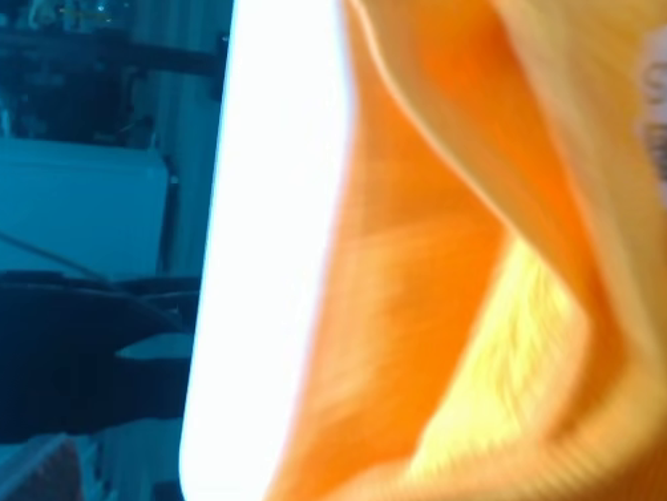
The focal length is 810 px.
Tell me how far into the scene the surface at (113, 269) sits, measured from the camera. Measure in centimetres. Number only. 343.0
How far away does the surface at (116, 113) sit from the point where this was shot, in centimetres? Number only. 396.4
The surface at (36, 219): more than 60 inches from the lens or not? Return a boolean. true
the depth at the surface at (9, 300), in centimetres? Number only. 166.0
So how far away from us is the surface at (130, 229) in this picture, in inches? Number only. 134.4
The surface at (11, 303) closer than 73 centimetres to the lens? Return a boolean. false
